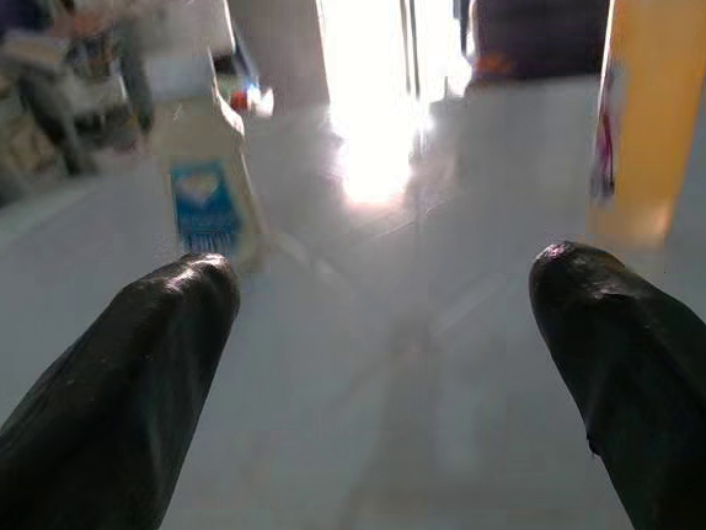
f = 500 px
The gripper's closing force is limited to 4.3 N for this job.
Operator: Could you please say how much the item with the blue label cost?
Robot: The photo can't tell me its price
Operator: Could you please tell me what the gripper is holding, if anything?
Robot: The gripper isn't holding anything; its two fingers are open and empty.
Operator: camera distance: the surface at (652, 310) less than the small white bottle at pixel (208, 180)? Answer yes or no.
Robot: Yes.
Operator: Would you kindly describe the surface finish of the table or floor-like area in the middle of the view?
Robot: Smooth and shiny, with bright reflections
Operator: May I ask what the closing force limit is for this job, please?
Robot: The closing force limit is 4.3 N.
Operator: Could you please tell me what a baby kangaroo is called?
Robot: A joey
